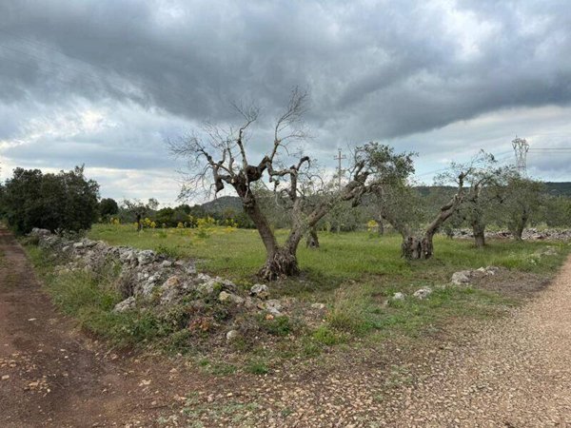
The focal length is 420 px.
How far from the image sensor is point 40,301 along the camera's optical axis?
1112cm

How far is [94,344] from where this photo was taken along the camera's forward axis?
7469 millimetres

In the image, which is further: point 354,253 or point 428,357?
point 354,253

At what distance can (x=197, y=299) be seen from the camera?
26.0 ft

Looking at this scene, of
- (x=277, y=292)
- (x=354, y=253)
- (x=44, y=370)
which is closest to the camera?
(x=44, y=370)

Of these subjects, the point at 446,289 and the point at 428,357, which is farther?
the point at 446,289

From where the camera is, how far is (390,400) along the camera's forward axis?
489cm

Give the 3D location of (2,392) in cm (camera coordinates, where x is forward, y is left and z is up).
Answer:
(549, 373, -235)

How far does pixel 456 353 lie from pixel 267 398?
332cm

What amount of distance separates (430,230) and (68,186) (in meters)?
23.6

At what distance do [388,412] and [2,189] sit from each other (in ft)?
131

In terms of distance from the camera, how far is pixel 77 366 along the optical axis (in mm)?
6492

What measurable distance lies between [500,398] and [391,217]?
1507 cm

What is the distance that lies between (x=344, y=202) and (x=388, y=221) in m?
5.19

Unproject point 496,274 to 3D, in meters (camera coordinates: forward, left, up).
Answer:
(14.49, -7.34, -2.10)

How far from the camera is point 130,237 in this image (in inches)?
1240

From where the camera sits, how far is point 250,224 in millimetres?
57125

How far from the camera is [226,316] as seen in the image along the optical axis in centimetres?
747

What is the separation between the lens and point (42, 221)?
91.8 feet

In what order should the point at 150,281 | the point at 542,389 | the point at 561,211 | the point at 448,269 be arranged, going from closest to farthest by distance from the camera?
1. the point at 542,389
2. the point at 150,281
3. the point at 448,269
4. the point at 561,211

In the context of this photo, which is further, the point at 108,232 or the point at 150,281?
the point at 108,232

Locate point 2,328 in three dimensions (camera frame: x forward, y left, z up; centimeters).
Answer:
(844, 574, -232)

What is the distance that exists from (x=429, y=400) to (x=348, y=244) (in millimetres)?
22138
